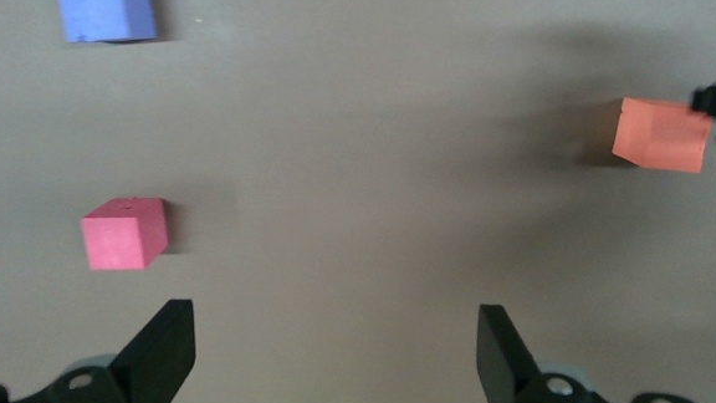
the depth at the pinkish-red cube at (122, 234) (inches)? Leave out the unit.
19.8
Looking at the wrist feed, should the fingers be moved up or down to point at the purple-blue cube at (106, 8)?
up
Is an orange block in the frame?
Yes.
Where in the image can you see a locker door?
No locker door in view.
